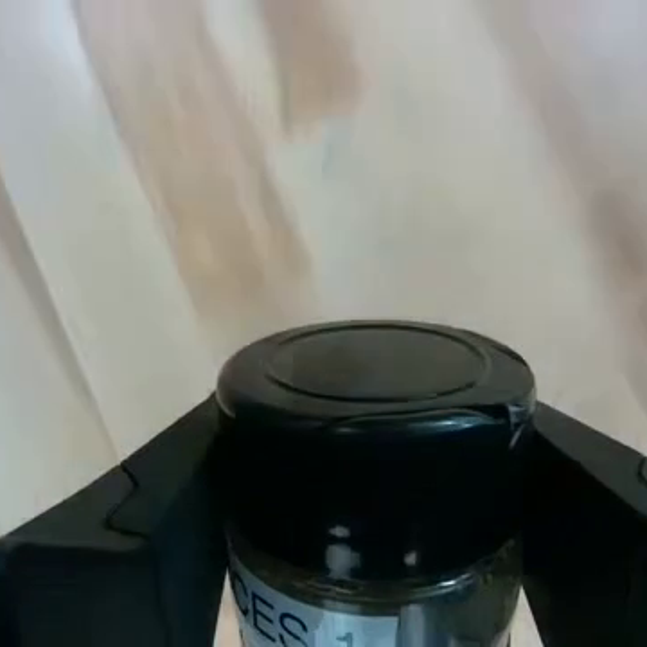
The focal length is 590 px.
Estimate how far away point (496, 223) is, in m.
0.20
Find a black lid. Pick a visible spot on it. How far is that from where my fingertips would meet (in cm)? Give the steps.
Where the fingertips would meet: pixel (374, 422), depth ~ 10.9 cm
Black lid: pixel (376, 407), depth ~ 7.9 cm
Forward = object depth - fingertip depth = 7.9 - 10.9 = -3.0 cm
Right of the fingertips ~ -0.3 cm
Down from the fingertips ~ -0.7 cm
Total distance = sqrt(forward**2 + right**2 + down**2) = sqrt((-3.0)**2 + (-0.3)**2 + (-0.7)**2) = 3.1 cm
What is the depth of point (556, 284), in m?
0.20
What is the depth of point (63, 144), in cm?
19.3
